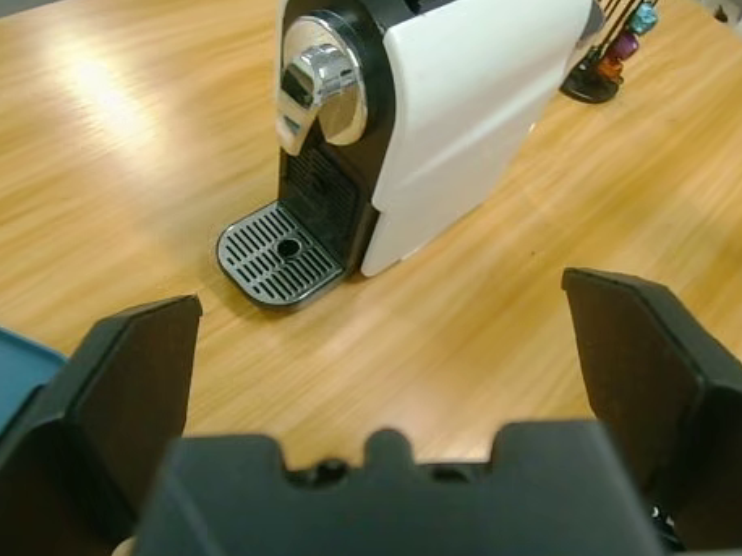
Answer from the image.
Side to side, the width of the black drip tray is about 9cm.
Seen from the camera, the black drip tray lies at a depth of 38cm.
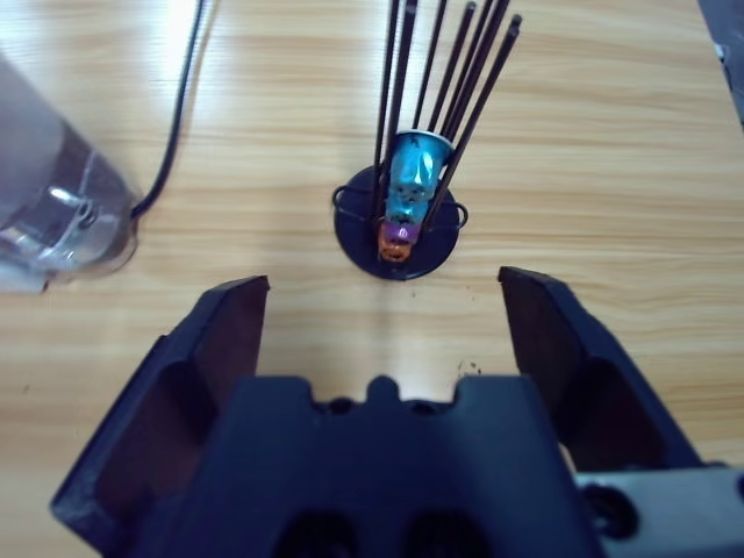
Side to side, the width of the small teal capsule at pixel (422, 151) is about 3cm.
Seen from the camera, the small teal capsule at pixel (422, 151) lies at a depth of 18cm.
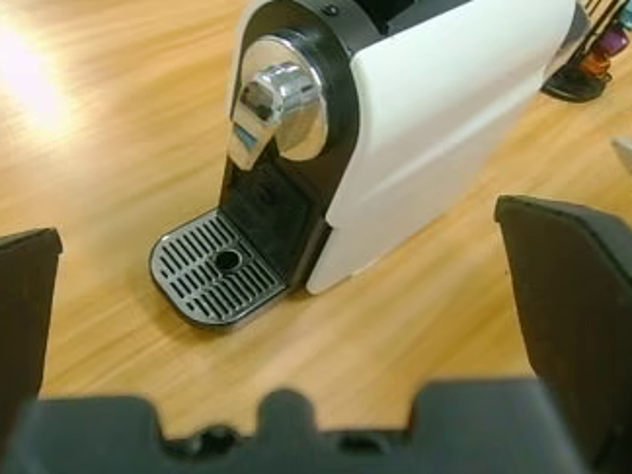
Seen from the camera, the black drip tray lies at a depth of 41cm.
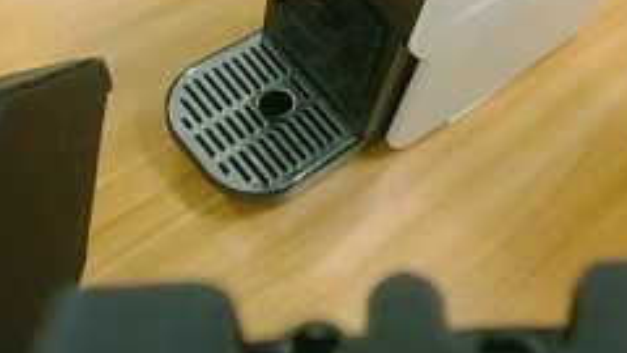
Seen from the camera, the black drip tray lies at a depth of 39cm.
